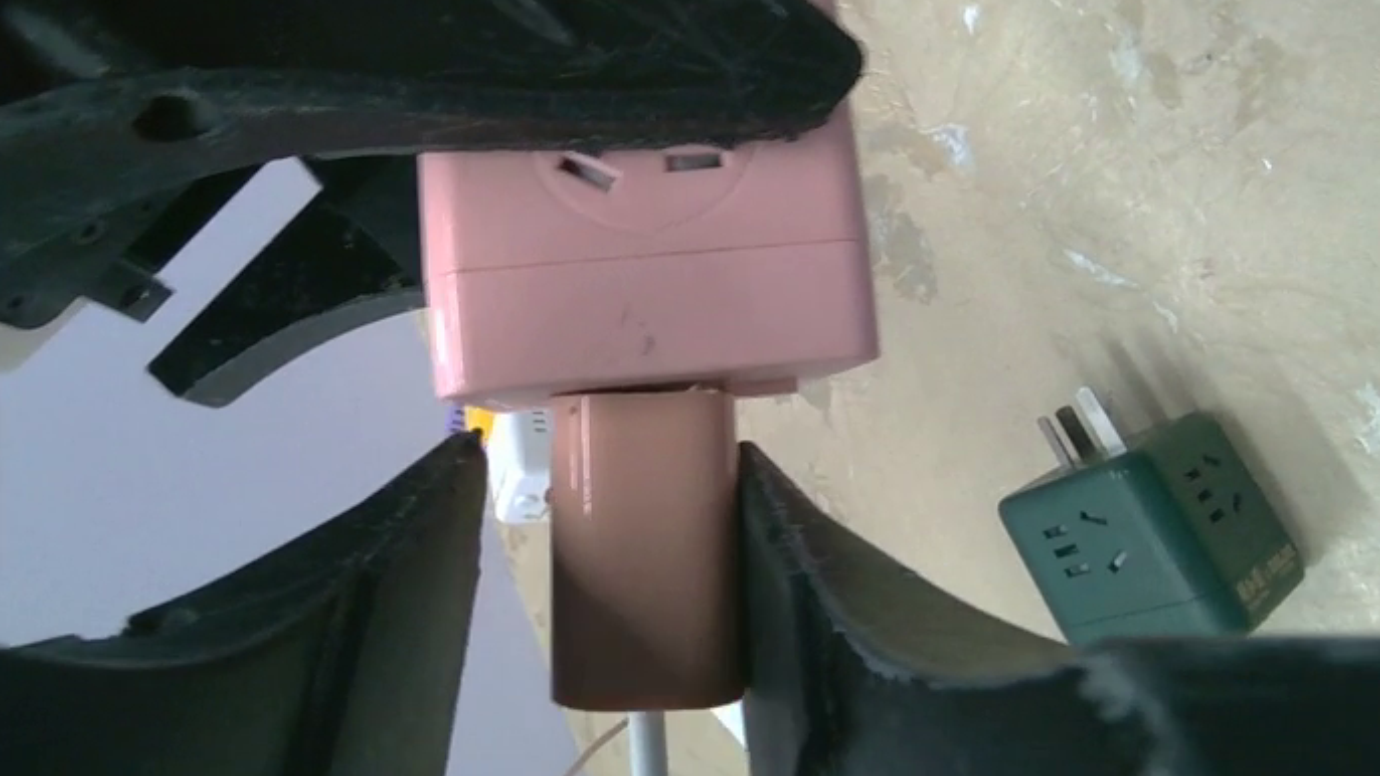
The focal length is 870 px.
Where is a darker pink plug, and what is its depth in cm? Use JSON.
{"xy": [642, 553], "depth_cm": 11.5}
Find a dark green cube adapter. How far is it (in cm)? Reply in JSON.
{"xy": [1153, 523], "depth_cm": 24.3}
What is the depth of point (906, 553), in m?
0.394
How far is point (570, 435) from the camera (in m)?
0.118
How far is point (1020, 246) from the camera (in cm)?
32.1
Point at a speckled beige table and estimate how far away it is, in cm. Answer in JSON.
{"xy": [1153, 51], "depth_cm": 27.2}
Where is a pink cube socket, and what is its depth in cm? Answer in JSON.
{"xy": [650, 258], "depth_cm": 11.1}
